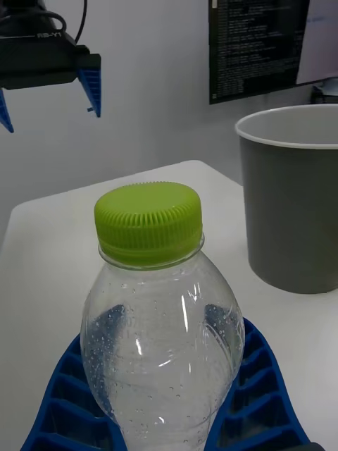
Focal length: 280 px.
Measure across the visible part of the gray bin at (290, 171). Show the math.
Physical size ~ 28.4 cm
Opposite edges: (286, 108), (286, 290)
Size in the image = 290 - 108 = 182 px
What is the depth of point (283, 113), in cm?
43.3
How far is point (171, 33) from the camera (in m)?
1.489
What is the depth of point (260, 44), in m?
1.387
